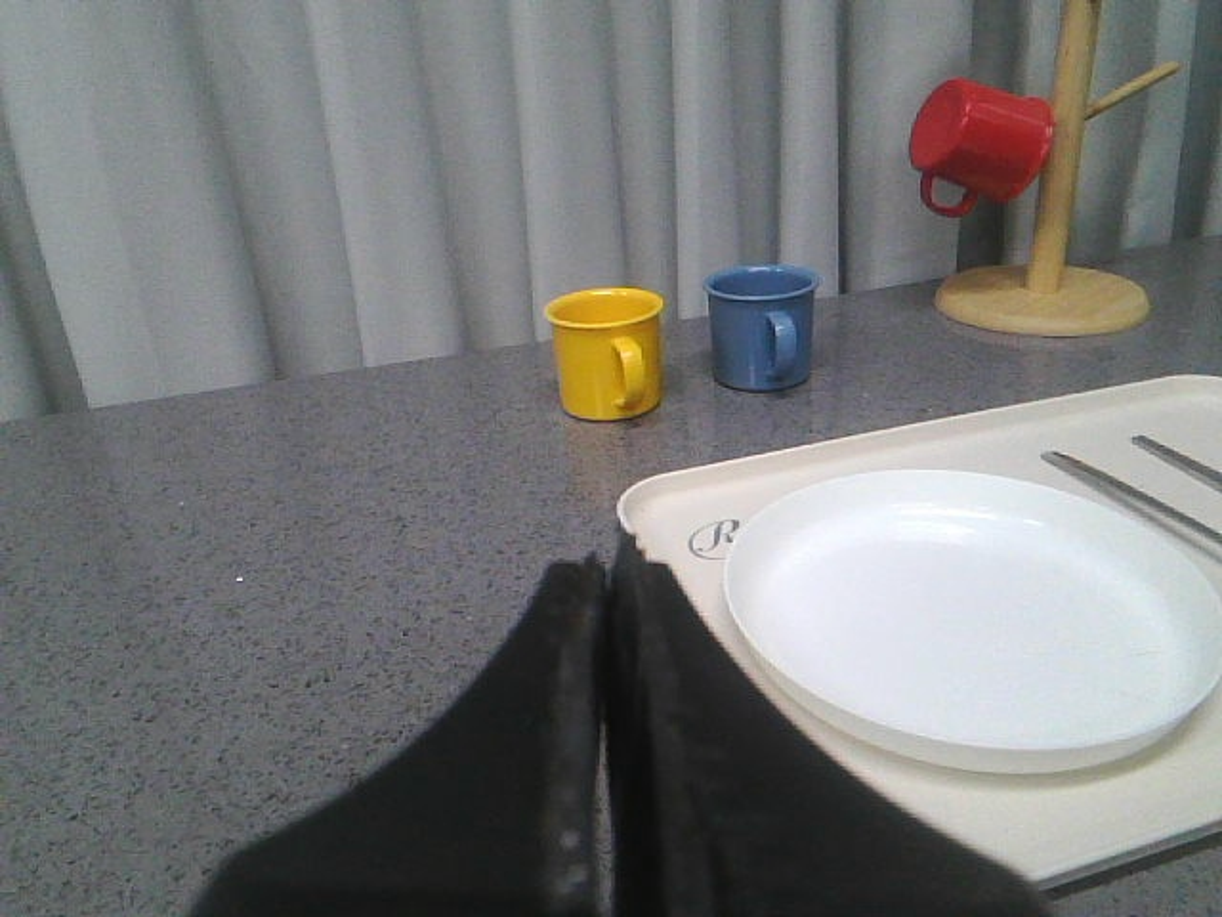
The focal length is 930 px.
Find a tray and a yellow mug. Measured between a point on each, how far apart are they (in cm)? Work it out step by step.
Tray: pixel (1066, 826), depth ≈ 29.3 cm
Yellow mug: pixel (608, 325), depth ≈ 57.5 cm
Gap across the image ≈ 23.2 cm
Depth gap = 57.5 - 29.3 = 28.2 cm
Total distance = sqrt(gap across the image^2 + depth gap^2) = sqrt(23.2^2 + 28.2^2) = 36.5 cm
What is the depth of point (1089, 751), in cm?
30.6
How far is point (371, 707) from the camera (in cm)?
36.9
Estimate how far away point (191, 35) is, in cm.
63.4
